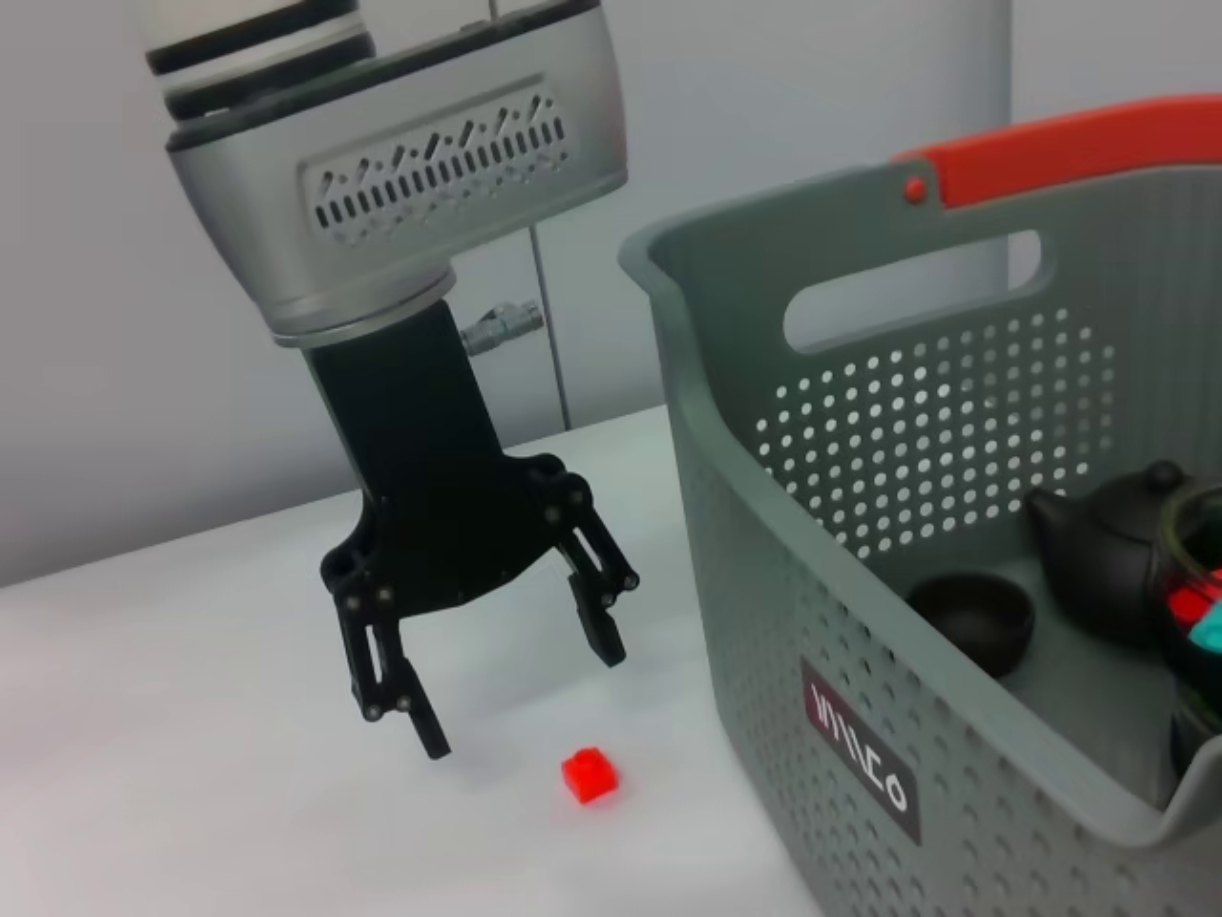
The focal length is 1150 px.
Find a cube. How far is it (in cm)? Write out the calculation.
Location: (590, 776)
Edges: (578, 752), (601, 798)
Size in pixels = √((601 − 578)² + (798 − 752)²) = 51 px
Physical size ≈ 1.9 cm
Depth = focal length × physical size ÷ size in pixels = 1150 × 1.9 ÷ 51 = 42.8 cm
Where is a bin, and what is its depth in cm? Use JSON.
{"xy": [900, 572], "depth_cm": 49.2}
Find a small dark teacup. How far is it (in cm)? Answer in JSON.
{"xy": [969, 614], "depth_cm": 46.4}
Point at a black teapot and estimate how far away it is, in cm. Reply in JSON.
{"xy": [1127, 526], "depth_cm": 44.6}
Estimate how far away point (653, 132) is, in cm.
67.1
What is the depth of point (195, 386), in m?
0.654
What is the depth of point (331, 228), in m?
0.289
